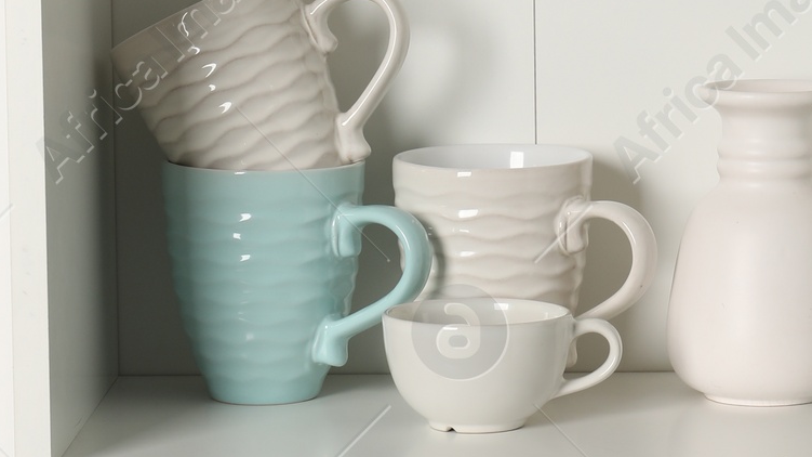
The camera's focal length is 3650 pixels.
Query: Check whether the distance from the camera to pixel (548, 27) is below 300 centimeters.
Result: Yes.
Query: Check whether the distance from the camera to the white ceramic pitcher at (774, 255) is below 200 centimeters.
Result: Yes.
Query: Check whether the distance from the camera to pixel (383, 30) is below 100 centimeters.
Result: No.
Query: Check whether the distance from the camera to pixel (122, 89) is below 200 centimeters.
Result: Yes.
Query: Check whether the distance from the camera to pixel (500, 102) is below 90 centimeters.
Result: No.
